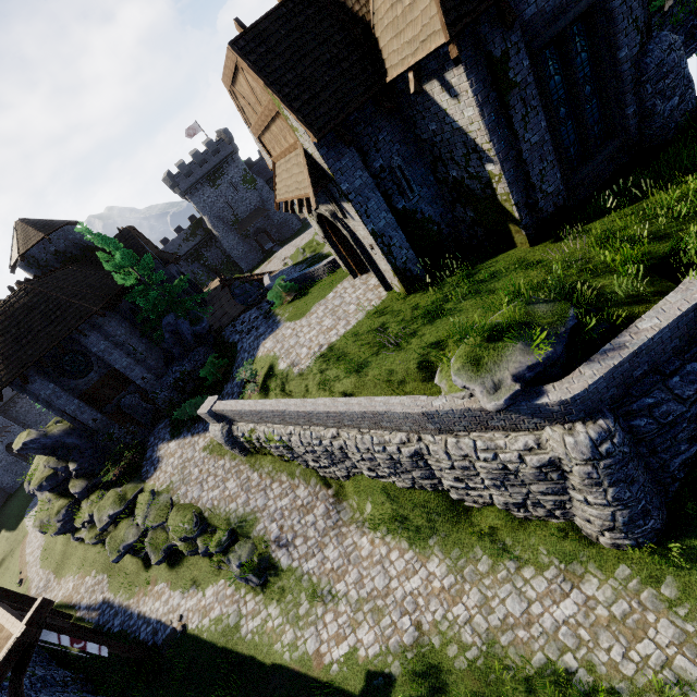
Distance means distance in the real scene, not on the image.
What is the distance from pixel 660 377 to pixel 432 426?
482 centimetres

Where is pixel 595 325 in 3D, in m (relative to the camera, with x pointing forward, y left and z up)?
(7.75, -5.49, 0.52)

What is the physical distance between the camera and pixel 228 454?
57.8ft

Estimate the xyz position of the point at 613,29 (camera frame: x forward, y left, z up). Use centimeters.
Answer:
(910, -693, 832)

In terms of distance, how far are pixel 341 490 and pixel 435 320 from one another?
7.77 meters

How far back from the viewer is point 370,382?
1109 cm

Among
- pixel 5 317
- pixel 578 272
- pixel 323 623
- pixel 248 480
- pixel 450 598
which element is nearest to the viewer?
pixel 578 272

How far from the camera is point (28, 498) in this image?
37594 millimetres

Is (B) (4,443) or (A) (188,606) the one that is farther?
(B) (4,443)

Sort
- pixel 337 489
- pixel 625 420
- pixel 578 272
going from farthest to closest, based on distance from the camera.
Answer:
pixel 337 489
pixel 578 272
pixel 625 420

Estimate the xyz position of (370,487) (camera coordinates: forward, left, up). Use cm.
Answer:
(1230, -79, -490)

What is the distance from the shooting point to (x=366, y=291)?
15305mm

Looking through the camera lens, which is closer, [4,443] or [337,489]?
[337,489]

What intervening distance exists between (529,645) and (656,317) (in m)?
7.89

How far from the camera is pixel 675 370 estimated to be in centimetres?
709

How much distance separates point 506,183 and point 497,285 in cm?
279

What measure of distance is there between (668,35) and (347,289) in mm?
12670

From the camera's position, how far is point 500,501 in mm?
9375

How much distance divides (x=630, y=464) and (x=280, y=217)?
57142 millimetres

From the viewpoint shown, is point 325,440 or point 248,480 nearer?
point 325,440

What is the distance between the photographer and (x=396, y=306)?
12.9 m

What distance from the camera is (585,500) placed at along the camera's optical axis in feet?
25.6

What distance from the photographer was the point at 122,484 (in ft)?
67.5
